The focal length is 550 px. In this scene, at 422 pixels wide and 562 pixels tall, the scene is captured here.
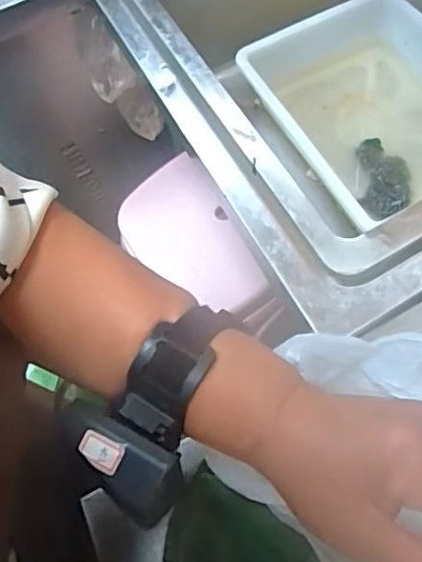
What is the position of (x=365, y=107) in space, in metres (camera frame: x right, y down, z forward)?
(0.233, -0.264, 0.785)

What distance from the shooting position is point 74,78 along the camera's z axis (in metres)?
0.898

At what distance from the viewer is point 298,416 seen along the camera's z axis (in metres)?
0.280

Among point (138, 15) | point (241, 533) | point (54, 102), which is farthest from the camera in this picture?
point (54, 102)

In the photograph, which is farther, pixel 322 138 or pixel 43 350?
pixel 322 138

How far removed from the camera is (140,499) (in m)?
0.285

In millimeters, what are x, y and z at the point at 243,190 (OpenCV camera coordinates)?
(32, -90, 529)

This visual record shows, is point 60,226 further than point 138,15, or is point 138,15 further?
point 138,15

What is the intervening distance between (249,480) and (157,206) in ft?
1.943

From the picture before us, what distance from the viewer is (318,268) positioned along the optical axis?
487mm

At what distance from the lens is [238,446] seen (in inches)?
11.44

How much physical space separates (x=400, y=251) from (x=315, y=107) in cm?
39.1

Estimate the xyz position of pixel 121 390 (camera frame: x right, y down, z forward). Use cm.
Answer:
(-4.6, 5.6, 31.1)

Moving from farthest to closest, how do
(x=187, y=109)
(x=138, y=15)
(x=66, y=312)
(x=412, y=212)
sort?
(x=138, y=15), (x=187, y=109), (x=412, y=212), (x=66, y=312)

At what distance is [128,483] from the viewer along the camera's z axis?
0.945 ft

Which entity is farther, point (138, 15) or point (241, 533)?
point (138, 15)

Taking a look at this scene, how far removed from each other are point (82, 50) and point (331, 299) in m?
0.609

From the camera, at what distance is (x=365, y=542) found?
254 millimetres

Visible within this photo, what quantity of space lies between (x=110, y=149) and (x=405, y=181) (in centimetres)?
53.5

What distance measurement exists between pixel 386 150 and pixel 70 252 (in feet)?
1.855

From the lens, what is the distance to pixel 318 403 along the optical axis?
0.283 m

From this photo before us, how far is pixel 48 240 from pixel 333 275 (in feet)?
0.872

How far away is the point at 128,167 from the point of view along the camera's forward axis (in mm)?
997
